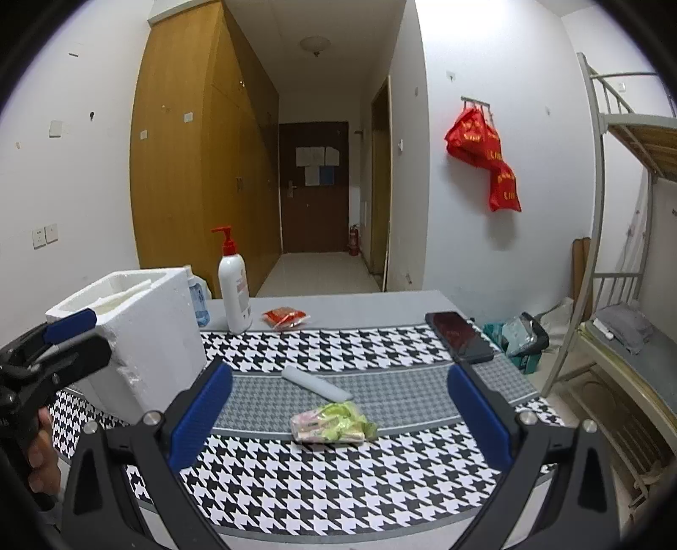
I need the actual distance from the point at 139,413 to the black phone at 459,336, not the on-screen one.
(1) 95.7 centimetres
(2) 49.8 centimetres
(2) 49.8 centimetres
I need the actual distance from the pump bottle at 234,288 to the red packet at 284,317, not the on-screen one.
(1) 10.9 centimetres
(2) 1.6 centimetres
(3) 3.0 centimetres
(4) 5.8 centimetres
(1) 10.9 centimetres
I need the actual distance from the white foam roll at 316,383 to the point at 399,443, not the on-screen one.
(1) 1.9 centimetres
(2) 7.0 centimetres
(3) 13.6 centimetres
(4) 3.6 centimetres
(3) 13.6 centimetres
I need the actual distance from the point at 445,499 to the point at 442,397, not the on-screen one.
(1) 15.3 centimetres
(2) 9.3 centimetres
(1) 15.3 centimetres
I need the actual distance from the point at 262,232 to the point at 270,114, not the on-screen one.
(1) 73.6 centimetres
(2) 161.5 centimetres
(2) 161.5 centimetres
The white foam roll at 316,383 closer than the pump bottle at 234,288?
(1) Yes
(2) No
(1) Yes
